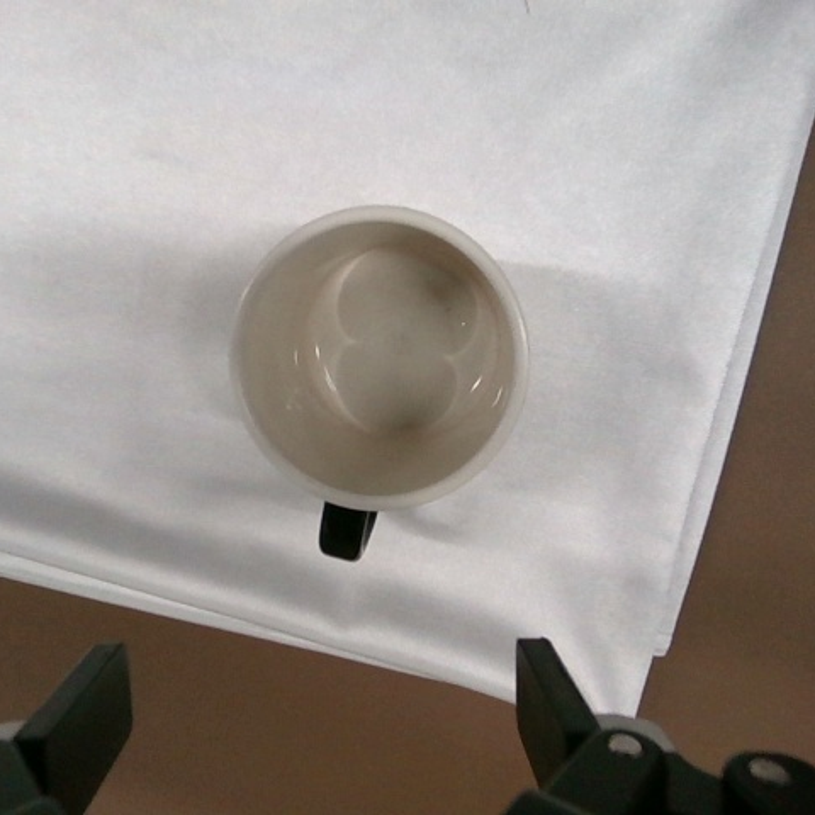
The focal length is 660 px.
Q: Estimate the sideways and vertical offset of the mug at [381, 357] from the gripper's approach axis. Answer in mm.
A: 18 mm right, 68 mm up
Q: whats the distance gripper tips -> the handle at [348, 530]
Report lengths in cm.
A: roughly 8.5 cm
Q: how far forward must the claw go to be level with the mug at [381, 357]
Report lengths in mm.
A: roughly 134 mm
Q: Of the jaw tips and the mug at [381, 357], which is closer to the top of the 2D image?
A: the mug at [381, 357]
